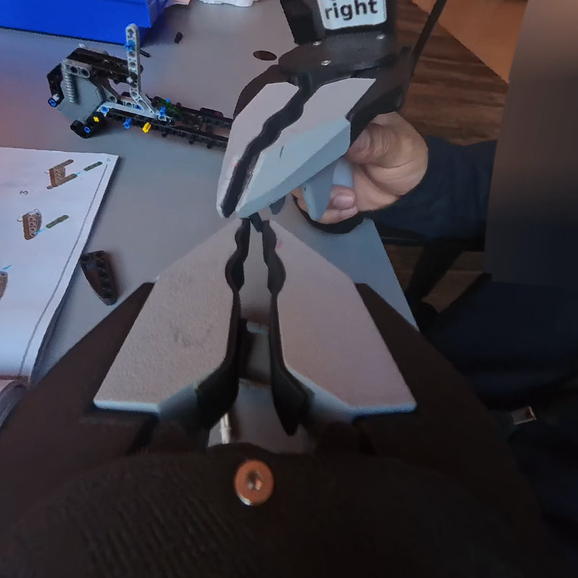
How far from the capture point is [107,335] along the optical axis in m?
0.077

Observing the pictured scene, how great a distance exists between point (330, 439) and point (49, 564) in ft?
0.142

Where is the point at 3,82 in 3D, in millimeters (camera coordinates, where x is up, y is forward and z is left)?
(216, 291, 297)

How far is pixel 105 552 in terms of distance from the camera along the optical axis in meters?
0.045

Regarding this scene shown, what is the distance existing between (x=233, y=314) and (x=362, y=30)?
208 mm

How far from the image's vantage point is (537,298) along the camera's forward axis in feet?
0.812

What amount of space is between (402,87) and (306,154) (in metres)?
0.064

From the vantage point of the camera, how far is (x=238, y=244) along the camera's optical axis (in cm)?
11.1

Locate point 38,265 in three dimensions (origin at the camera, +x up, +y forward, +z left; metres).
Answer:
(0.016, 0.195, 0.161)

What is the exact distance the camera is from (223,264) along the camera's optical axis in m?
0.101

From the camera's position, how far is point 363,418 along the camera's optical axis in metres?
0.068

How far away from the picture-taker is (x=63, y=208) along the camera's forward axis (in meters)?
0.223

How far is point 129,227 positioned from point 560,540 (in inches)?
12.24

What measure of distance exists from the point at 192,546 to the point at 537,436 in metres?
0.250

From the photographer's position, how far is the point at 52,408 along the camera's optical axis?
6.3 centimetres

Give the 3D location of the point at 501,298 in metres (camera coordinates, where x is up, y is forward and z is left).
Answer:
(-0.003, 0.273, -0.161)

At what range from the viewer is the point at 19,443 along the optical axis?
0.188 feet
